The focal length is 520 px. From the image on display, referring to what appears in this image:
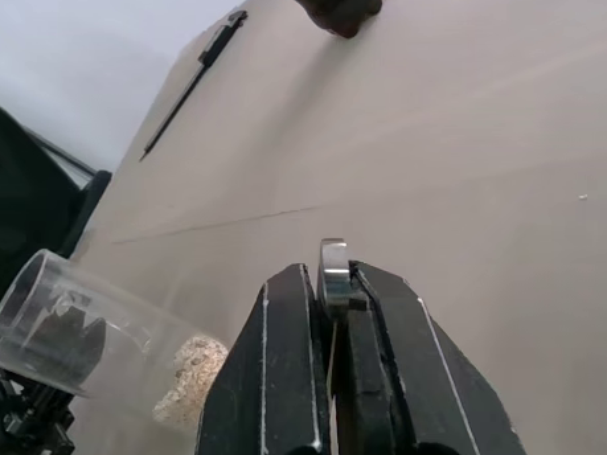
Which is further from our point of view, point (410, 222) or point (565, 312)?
point (410, 222)

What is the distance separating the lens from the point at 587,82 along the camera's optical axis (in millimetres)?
224

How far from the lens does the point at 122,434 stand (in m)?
0.357

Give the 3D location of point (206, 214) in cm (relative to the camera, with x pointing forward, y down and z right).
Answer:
(44.2, -1.1, -8.2)

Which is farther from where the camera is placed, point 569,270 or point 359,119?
point 359,119

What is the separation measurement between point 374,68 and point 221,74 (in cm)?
32.0

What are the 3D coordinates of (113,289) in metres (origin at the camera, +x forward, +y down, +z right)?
(0.289, 0.035, -0.108)

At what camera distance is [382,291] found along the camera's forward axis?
81 mm

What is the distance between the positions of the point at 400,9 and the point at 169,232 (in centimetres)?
27.3

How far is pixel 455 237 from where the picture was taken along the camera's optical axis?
23.3cm

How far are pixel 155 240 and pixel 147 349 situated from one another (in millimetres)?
232

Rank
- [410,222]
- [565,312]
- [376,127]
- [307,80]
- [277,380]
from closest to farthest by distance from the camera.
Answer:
[277,380]
[565,312]
[410,222]
[376,127]
[307,80]

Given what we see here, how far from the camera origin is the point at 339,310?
77 mm

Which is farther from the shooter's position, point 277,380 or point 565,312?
point 565,312

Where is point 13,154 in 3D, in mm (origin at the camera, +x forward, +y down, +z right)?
(1003, -146, -575)

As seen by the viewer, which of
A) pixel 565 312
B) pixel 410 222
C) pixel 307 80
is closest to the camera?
pixel 565 312

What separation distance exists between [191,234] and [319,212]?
0.541ft

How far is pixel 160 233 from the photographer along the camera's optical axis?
19.84 inches

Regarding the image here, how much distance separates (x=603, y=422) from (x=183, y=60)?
0.780m

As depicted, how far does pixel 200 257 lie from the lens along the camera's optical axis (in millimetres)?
409

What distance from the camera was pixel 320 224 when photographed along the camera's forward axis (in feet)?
1.029

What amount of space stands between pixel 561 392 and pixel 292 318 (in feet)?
0.428

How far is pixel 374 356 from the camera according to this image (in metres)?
0.068
